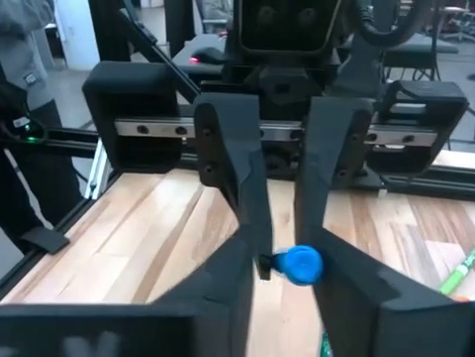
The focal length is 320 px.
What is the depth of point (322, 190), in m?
0.131
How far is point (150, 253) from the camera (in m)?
0.378
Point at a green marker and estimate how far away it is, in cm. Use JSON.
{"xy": [453, 281], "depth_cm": 34.8}
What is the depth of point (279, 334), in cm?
29.6
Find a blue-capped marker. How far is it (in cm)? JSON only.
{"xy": [298, 263], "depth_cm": 8.5}
